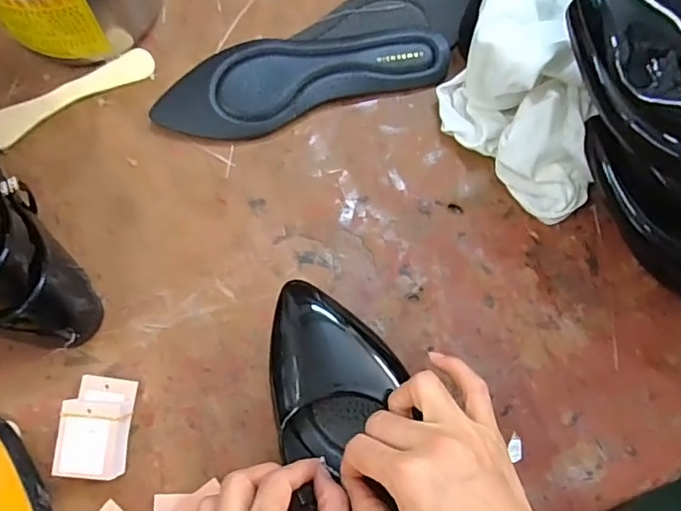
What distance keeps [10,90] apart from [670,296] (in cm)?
54.5

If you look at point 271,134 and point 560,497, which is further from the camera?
point 271,134

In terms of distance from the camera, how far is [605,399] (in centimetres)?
37.8

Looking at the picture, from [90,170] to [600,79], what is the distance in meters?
0.372

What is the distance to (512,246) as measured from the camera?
0.414m

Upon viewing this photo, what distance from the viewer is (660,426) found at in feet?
1.218

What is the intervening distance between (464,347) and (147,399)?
234mm

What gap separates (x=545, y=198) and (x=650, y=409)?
0.171 meters

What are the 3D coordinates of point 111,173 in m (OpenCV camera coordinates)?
(-0.180, -0.063, 0.426)

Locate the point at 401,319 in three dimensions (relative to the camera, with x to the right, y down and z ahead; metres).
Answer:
(0.045, 0.049, 0.397)

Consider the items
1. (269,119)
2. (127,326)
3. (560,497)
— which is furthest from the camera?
(269,119)

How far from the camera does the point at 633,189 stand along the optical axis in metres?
0.371

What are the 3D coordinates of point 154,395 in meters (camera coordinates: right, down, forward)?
(-0.135, 0.103, 0.381)

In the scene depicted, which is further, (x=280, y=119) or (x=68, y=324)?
(x=280, y=119)

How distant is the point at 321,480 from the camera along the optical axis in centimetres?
31.2

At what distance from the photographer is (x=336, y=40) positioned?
0.459 m

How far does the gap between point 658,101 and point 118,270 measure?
37.9cm

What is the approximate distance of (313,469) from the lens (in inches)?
12.45

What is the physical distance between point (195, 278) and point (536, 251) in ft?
0.857

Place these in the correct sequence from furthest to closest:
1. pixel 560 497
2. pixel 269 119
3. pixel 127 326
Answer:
pixel 269 119, pixel 127 326, pixel 560 497

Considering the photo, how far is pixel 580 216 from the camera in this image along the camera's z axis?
42.0 cm

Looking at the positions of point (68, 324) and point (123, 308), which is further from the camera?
point (123, 308)

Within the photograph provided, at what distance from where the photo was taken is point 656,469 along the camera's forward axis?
365 mm
